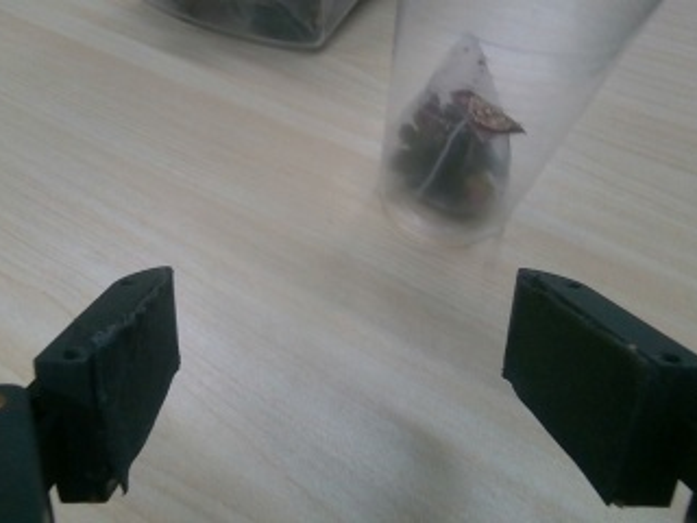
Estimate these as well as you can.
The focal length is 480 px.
How wide is the tea bag at pixel (449, 160) where the fingers would close on it? Answer in centimetres.
Answer:
~3.5 cm
the cup at pixel (502, 64) or the tea bag at pixel (449, 160) nearer to camera
Answer:
The cup
Tell me the distance between the tea bag at pixel (449, 160) and the cup at pixel (502, 64). Answer in centimetres.
Answer:
~3.5 cm
